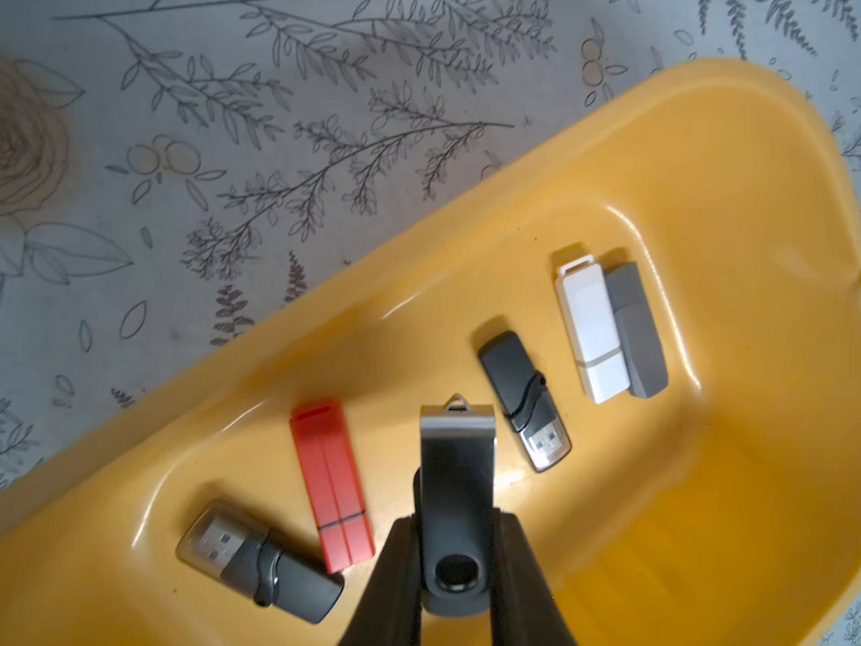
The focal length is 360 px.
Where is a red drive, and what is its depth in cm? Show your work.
Pixel: (319, 436)
Endpoints: (312, 403), (354, 563)
Apparent size = √((354 - 312)² + (563 - 403)²) = 165 px
Physical size ≈ 5.6 cm
Depth = focal length × physical size / apparent size = 360 × 5.6 / 165 = 12.2 cm
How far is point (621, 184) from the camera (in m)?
0.140
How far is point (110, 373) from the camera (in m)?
0.111
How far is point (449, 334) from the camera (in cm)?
13.6
